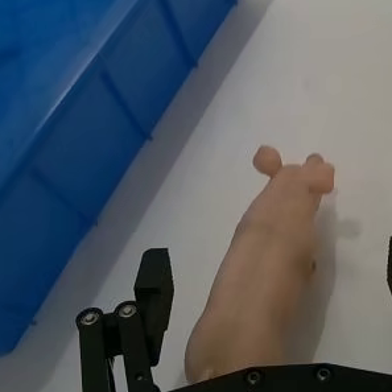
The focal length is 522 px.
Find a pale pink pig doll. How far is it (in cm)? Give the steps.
Position in the image: (270, 241)
Edge pixels: (224, 259), (307, 285)
Size in pixels = √((307 − 224)² + (285 − 259)²) = 87 px
Actual size ≈ 2.9 cm
Distance = focal length × actual size ÷ size in pixels = 522 × 2.9 ÷ 87 = 17.4 cm
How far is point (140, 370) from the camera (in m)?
0.130
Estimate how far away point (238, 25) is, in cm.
28.8
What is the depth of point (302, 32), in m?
0.280
